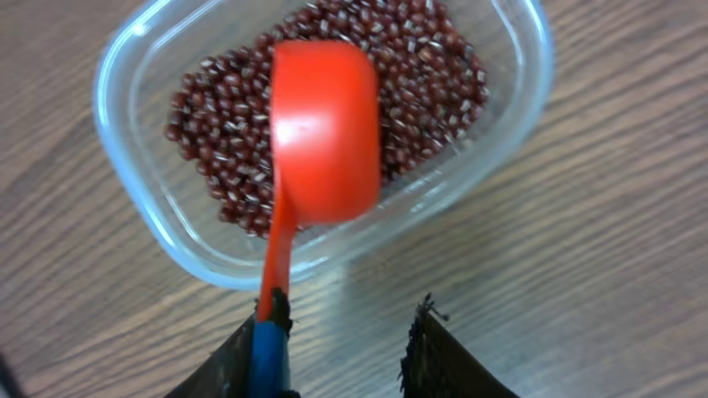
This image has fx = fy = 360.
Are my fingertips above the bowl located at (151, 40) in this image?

No.

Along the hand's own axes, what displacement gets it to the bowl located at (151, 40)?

Left by 7.6 cm, then up by 6.9 cm, then forward by 7.5 cm.

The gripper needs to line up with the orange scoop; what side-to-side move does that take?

Left by 0.8 cm.

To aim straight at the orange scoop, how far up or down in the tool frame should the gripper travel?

Up by 5.3 cm.

